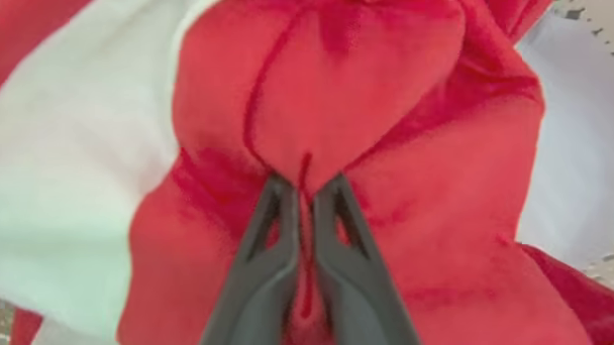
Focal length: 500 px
Q1. Give me the range from the camera to the spot at <593, 134>. Report lengths in inches. Roughly is fine. Say it as you would aloud.
A1. ten inches

Q2. Report the depth value at the spot at <558, 196>. Report lengths in inches. Roughly is fine. Say it as you would aloud.
A2. ten inches

Q3. Let me know the depth of the spot at <581, 142>. Report lengths in inches. Roughly is fine. Say it as you would aloud.
A3. ten inches

Q4. Quick one: depth of the spot at <579, 75>, in inches? Roughly is fine. Say it as you would aloud.
A4. ten inches

